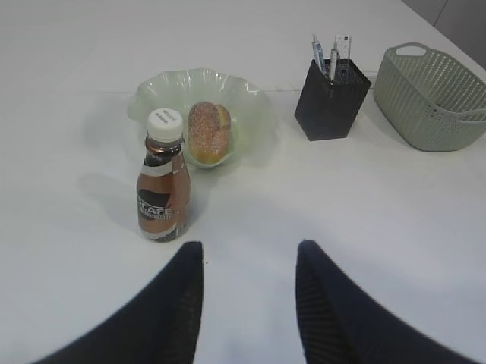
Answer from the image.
The pen holder at pixel 328,106 — depth in centimetres?
57.5
Could you tell me the width of the pen holder at pixel 328,106 in centimetres?
9.5
Okay, and how long is the pen holder at pixel 328,106 in centimetres?
13.4
Set the gripper width for the coffee bottle at pixel 164,182: how wide is it in centimetres?
4.8
